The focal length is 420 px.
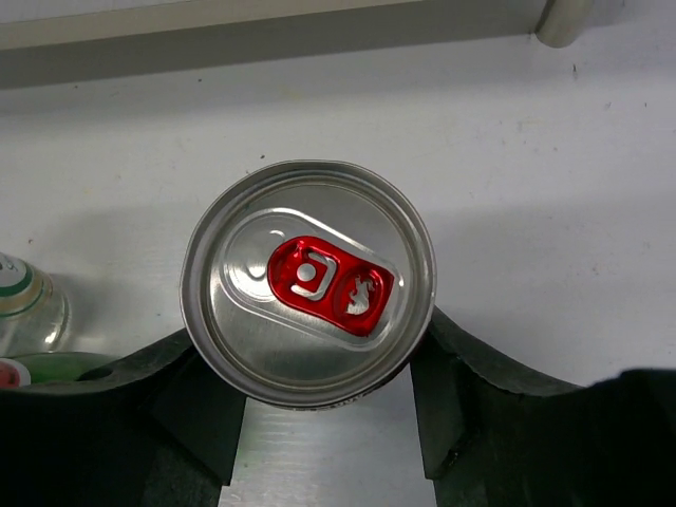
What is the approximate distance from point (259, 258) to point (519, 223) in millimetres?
166

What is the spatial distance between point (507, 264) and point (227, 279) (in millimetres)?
160

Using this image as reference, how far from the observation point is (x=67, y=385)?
0.222 ft

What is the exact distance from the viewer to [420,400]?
11.8cm

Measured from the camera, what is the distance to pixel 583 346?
0.642 ft

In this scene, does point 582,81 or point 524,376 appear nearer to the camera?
point 524,376

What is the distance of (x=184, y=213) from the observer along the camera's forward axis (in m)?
0.24

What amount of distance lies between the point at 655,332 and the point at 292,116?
22.7 cm

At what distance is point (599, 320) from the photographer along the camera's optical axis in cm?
19.9

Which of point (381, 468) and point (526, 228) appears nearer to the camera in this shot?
point (381, 468)

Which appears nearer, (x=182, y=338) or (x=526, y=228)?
(x=182, y=338)

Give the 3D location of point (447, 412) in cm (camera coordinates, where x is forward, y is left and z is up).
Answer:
(8.7, -2.1, -3.4)

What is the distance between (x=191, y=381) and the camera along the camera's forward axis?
0.285 ft

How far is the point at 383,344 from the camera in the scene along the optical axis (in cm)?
9.3

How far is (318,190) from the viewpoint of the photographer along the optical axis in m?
0.10

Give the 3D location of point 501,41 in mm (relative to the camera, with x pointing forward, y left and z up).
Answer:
(257, -97, 131)

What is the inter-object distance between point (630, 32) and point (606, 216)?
12.5 cm

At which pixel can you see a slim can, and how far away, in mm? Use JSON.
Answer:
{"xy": [306, 280], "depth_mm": 96}
